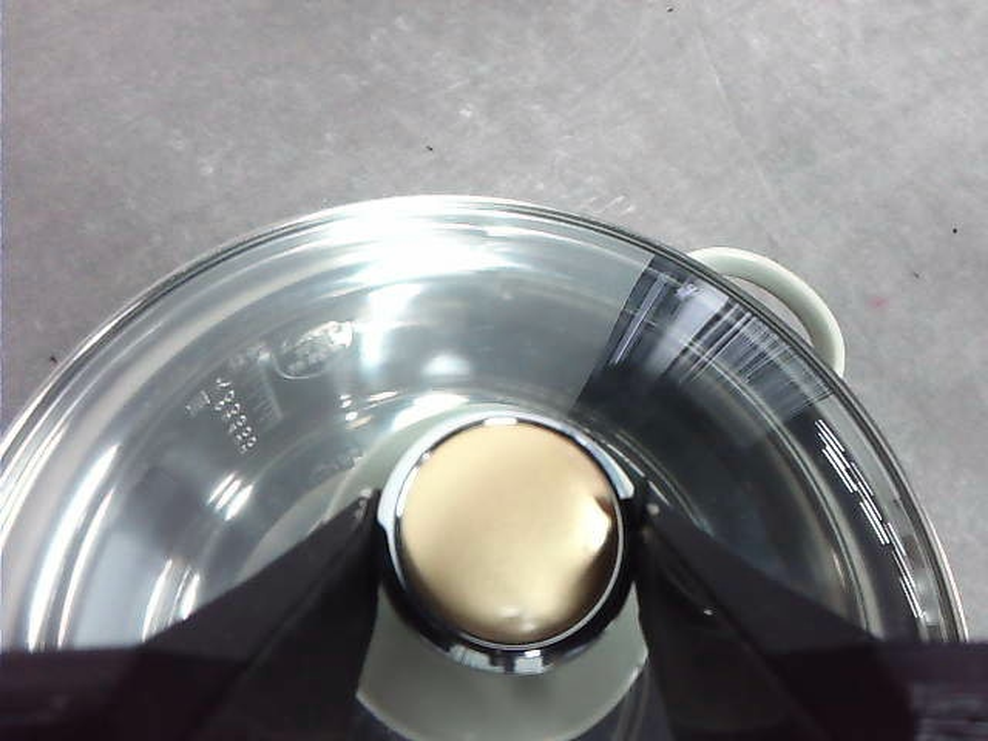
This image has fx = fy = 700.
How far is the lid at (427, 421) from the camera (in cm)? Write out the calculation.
Actual span ~ 23.0 cm
Endpoints: (13, 427), (865, 416)
Apparent span = sqrt((865 - 13)**2 + (427 - 416)**2) = 852 px
Distance = focal length * actual span / apparent span = 700 * 23.0 / 852 = 18.9 cm
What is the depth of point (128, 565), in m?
0.183
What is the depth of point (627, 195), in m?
0.427
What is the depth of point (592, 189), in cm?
42.5
